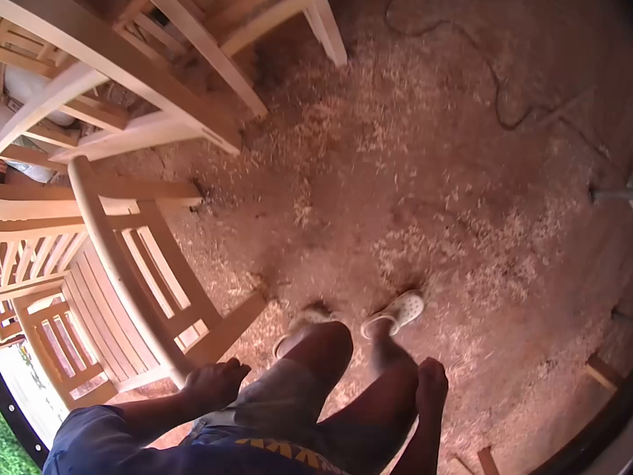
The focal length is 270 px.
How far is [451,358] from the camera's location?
1002 mm

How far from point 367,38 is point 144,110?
42.34 inches

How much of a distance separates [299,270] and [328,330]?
0.497 meters

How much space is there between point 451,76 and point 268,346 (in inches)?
53.48

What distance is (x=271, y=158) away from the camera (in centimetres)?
100.5

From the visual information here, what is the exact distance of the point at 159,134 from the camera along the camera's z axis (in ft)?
2.515

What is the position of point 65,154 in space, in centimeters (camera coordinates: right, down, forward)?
(-111.7, -37.2, 79.2)

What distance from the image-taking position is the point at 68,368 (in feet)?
2.072

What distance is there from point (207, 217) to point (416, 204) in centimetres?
82.9

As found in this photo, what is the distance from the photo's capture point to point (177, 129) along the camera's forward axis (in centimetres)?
75.1

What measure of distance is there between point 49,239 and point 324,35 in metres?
1.123

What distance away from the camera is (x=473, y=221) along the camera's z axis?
93.4 cm

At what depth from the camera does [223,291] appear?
109.3 cm

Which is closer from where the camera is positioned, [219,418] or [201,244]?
[219,418]

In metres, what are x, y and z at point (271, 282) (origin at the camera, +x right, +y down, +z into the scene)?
(-0.175, 0.180, 1.064)

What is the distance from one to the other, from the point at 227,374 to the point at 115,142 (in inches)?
36.14

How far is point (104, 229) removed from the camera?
431mm

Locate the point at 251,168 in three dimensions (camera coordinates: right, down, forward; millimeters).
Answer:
(-251, -271, 1019)

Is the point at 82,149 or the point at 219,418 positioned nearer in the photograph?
the point at 219,418

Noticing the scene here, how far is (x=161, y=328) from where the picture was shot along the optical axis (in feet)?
1.502
